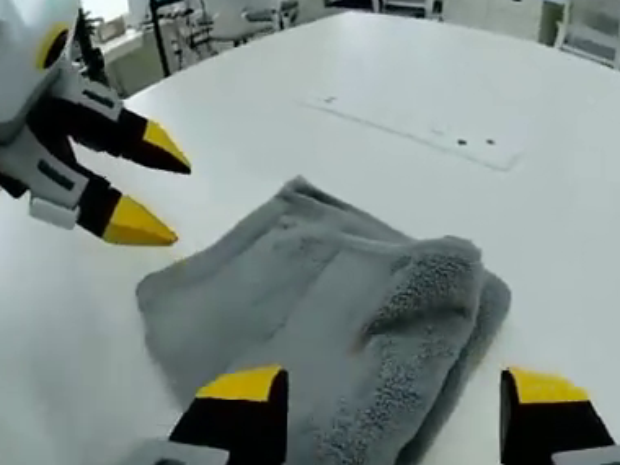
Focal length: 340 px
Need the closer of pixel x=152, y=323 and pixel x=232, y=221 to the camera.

Pixel x=152, y=323.

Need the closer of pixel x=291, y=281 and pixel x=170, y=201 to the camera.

Pixel x=291, y=281.

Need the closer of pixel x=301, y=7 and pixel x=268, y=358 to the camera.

Pixel x=268, y=358.

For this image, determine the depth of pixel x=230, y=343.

206 millimetres.

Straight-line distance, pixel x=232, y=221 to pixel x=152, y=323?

119 millimetres.

